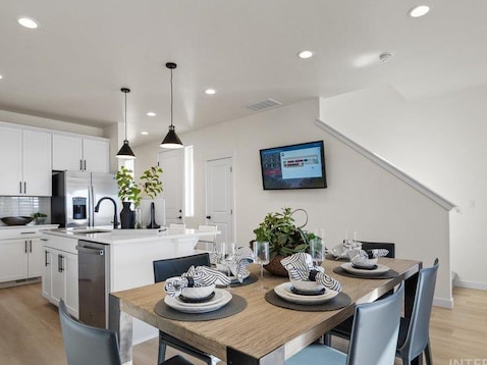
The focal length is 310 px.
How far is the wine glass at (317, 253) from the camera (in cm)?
163.0
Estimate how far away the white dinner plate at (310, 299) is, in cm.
126.8
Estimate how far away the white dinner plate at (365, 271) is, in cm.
175.4
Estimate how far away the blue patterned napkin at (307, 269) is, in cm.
134.6
